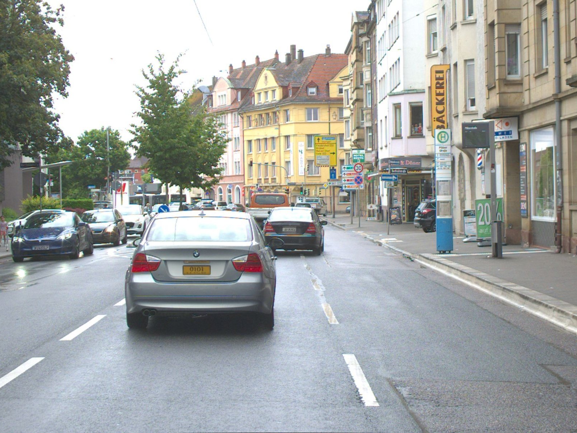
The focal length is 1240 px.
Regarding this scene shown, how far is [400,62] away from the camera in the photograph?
260ft

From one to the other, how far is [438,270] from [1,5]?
23739 mm

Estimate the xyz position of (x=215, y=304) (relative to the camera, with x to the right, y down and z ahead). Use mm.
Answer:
(-787, 938, 13356)

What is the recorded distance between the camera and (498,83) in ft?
125

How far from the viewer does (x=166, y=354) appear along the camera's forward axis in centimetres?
1228

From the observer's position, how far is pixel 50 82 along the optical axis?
1782 inches

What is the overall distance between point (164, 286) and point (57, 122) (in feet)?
113

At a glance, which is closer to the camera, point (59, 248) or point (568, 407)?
point (568, 407)

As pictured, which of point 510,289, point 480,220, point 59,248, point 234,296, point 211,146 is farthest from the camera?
point 211,146

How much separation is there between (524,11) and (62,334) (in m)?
25.1

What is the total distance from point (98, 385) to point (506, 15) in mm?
28707

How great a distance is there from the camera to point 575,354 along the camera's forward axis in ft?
42.7

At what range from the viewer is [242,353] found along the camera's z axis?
1260cm

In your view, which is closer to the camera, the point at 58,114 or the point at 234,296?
the point at 234,296

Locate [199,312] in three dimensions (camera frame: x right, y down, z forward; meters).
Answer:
(-0.96, 1.03, 13.36)

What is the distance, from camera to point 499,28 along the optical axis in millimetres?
38062

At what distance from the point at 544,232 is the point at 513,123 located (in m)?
3.67

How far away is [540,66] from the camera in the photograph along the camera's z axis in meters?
35.2

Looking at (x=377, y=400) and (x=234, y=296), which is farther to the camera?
(x=234, y=296)

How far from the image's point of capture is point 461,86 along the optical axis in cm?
5115

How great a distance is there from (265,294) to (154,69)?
33.7 metres

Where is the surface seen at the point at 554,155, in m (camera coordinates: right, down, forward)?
(7.68, -1.75, 35.76)

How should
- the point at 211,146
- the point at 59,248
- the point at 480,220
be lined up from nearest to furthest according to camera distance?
the point at 59,248, the point at 480,220, the point at 211,146
